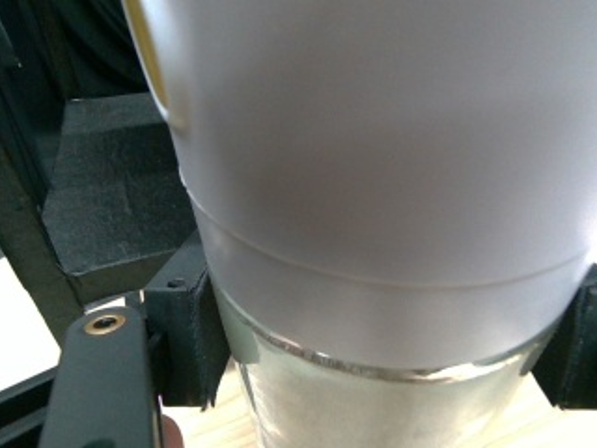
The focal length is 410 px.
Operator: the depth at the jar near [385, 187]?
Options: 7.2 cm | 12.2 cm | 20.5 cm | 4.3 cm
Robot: 4.3 cm
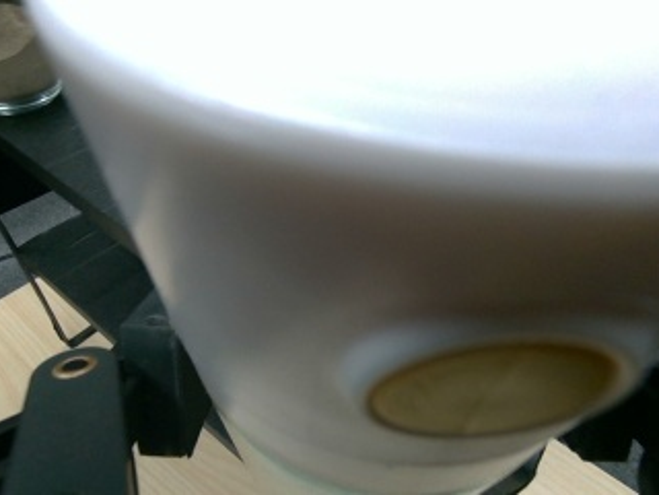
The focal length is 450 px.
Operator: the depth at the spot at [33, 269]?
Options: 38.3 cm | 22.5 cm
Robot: 38.3 cm
